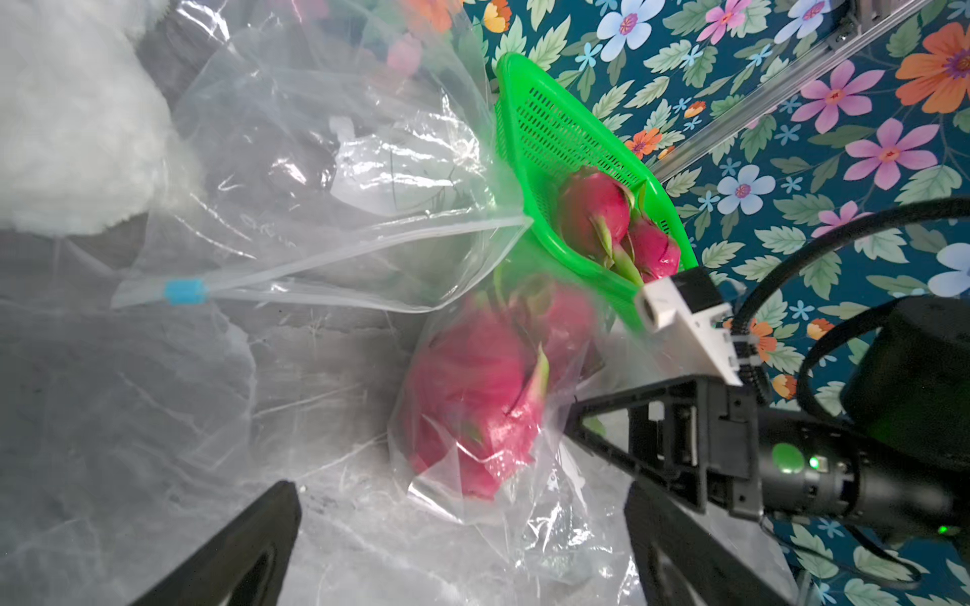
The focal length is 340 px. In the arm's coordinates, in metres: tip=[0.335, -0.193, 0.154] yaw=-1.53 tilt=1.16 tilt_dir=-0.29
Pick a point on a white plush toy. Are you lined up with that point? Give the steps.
White plush toy: at (89, 142)
Going straight down, the gripper lands at: (320, 519)
Error right in the picture: about -0.137 m
Error up in the picture: about 0.111 m
Picture right, in the arm's axes = (cos(yaw), sin(yaw)) = (cos(-1.53), sin(-1.53)) = (0.041, -0.999)
Picture up, in the arm's axes = (-sin(yaw), cos(yaw)) = (0.999, 0.041)
Move = error right * picture right + error up * picture up = -0.137 * (0.041, -0.999) + 0.111 * (0.999, 0.041) = (0.105, 0.141) m
Target = tip + move = (0.335, -0.193) + (0.105, 0.141) = (0.440, -0.052) m
Distance to move = sqrt(0.105^2 + 0.141^2) = 0.176 m
Lined up (within 0.02 m)? 0.176 >= 0.02, so no
